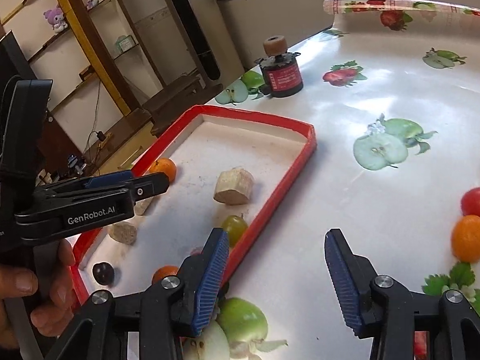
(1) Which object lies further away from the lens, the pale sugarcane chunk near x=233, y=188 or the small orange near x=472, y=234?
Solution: the pale sugarcane chunk
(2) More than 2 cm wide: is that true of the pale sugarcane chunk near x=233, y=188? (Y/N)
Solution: Y
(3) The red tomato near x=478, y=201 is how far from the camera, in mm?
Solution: around 146 mm
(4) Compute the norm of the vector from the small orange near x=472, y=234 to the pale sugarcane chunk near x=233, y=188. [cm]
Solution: around 20.3 cm
